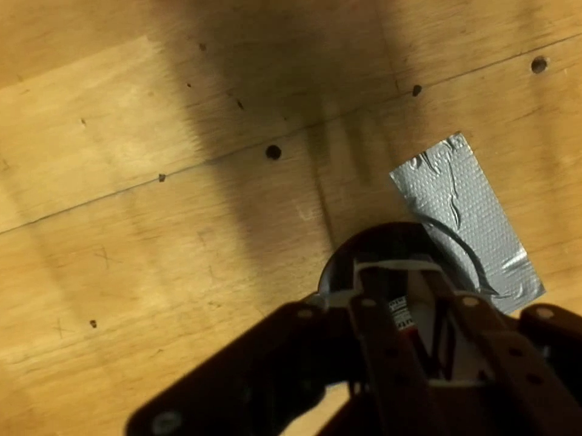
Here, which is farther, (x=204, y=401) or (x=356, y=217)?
(x=356, y=217)

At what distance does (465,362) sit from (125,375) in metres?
0.276

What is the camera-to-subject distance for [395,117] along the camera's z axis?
0.834ft

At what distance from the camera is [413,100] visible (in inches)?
9.87

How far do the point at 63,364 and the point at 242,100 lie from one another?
223 millimetres

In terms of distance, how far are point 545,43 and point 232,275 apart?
0.747 feet

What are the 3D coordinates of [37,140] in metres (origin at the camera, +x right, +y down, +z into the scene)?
(-0.147, -0.045, 0.267)

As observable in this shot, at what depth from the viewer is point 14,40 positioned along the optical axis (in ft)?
0.818

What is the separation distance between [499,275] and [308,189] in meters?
0.137

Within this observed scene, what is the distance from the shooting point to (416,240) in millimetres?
270

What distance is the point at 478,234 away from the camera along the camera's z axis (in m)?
0.274

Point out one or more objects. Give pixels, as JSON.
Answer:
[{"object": "rubber band", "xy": [396, 264]}]

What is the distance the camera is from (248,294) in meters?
0.295

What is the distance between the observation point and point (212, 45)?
24.6cm

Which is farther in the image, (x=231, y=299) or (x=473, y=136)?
(x=231, y=299)

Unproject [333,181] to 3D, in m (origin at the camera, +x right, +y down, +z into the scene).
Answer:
(0.026, -0.022, 0.268)

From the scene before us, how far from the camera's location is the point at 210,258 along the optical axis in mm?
287
